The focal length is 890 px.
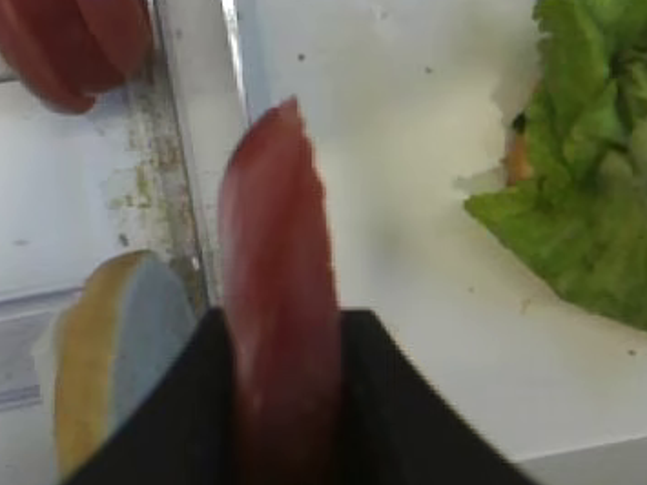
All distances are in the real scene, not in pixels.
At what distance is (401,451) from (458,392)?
219mm

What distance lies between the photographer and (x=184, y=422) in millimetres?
88

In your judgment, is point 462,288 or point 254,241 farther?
point 462,288

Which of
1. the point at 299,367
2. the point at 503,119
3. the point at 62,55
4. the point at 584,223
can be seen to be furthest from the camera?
the point at 503,119

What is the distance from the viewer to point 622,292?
0.895 feet

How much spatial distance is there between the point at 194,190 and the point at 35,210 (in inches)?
1.95

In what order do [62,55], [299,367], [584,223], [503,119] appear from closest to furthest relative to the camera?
[299,367]
[62,55]
[584,223]
[503,119]

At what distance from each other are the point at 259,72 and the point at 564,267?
4.31 inches

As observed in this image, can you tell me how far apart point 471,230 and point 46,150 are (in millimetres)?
137

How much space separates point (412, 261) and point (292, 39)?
8.1cm

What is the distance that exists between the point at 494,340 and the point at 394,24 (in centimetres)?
10.7

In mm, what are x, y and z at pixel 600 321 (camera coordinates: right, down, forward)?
(90, 25, 299)

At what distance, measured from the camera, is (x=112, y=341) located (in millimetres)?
200

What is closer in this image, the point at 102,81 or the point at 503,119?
the point at 102,81

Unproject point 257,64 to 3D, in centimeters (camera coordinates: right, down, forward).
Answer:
(-2.1, -5.6, 27.5)

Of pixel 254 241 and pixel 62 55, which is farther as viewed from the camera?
pixel 62 55

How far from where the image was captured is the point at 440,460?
82 mm

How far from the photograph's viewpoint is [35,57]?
21.7 cm

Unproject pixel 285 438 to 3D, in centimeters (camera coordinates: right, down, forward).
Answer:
(-0.4, 2.1, 9.9)

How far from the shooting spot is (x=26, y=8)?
8.29 inches

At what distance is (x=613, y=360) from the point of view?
0.30m

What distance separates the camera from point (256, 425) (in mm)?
98

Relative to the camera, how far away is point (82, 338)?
20.2 cm
